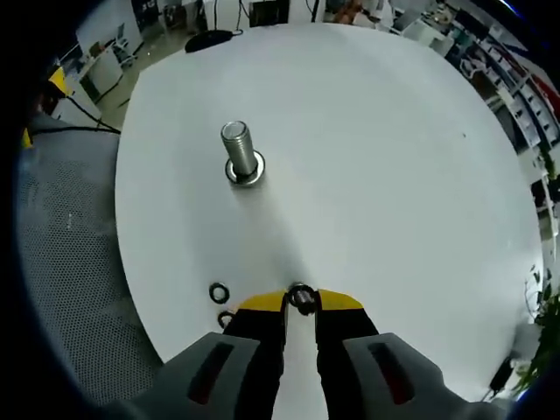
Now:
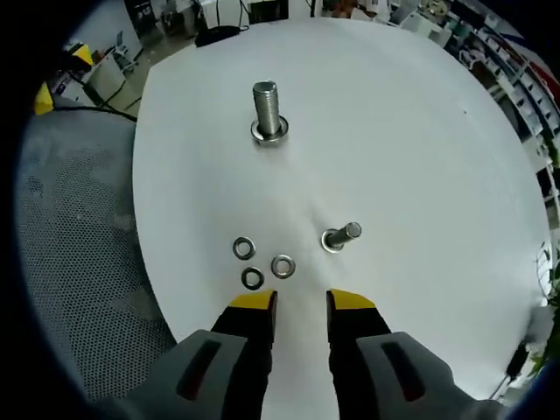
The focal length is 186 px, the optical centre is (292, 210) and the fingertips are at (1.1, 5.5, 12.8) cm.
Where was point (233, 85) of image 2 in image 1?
[217, 104]
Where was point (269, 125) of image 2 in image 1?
[243, 167]
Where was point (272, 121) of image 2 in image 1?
[246, 163]
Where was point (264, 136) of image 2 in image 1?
[239, 177]
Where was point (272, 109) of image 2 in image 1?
[245, 152]
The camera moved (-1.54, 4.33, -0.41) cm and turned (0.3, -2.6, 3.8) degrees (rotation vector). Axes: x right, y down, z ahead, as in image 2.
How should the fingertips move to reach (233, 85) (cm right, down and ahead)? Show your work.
In image 1: (217, 104)
Lens distortion: too large to triangulate
Depth by eye ≈ 21.1 cm
Right of the camera ≈ -8.5 cm
Down from the camera ≈ -17.9 cm
Offset = (right, down, depth) − fingertips = (-8.5, -17.9, 21.1) − (1.1, 5.5, 12.8) = (-9.6, -23.4, 8.3) cm
If I closed now, would that point be between the fingertips? no
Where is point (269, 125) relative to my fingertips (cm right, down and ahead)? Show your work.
In image 1: (243, 167)
Lens distortion: too large to triangulate
Depth by eye ≈ 15.3 cm
Right of the camera ≈ -2.1 cm
Down from the camera ≈ -7.6 cm
Offset = (right, down, depth) − fingertips = (-2.1, -7.6, 15.3) − (1.1, 5.5, 12.8) = (-3.2, -13.1, 2.5) cm
If I closed now, would that point be between the fingertips? no
